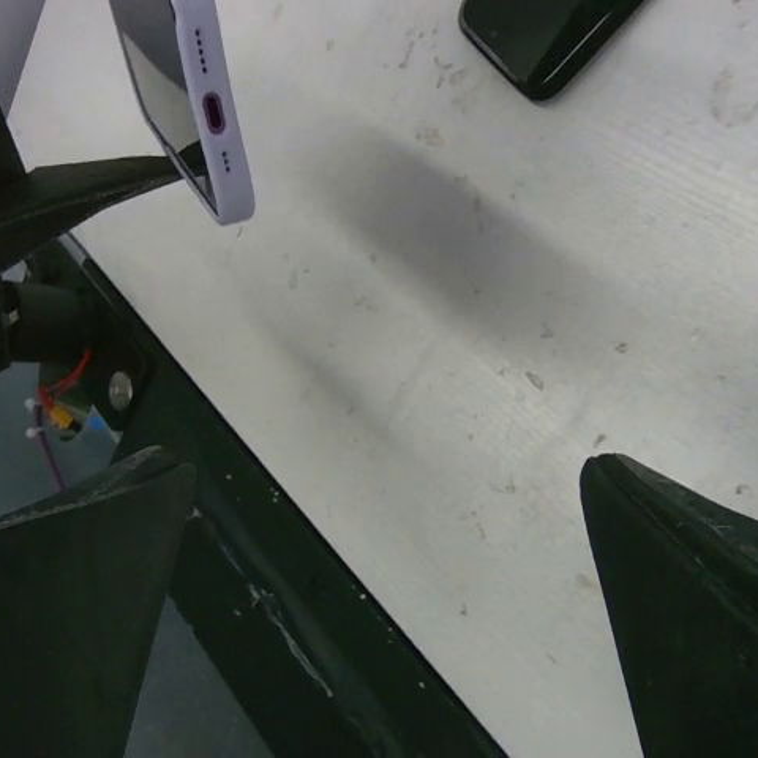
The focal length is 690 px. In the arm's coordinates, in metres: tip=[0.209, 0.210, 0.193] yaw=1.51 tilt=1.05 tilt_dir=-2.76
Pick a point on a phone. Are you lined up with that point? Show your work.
Phone: at (166, 46)
Where the gripper would land if lowered straight down: (646, 430)
Gap right in the picture ≈ -0.072 m
Gap up in the picture ≈ 0.113 m
Picture right, in the arm's axes = (cos(yaw), sin(yaw)) = (cos(1.51), sin(1.51)) = (0.061, 0.998)
Picture up, in the arm's axes = (-sin(yaw), cos(yaw)) = (-0.998, 0.061)
Move = gap right * picture right + gap up * picture up = -0.072 * (0.061, 0.998) + 0.113 * (-0.998, 0.061) = (-0.117, -0.065) m
Target = tip + move = (0.209, 0.210) + (-0.117, -0.065) = (0.092, 0.145) m
Length of the move = sqrt((-0.117)^2 + (-0.065)^2) = 0.134 m
Lined up (within 0.02 m)? 0.134 >= 0.02, so no
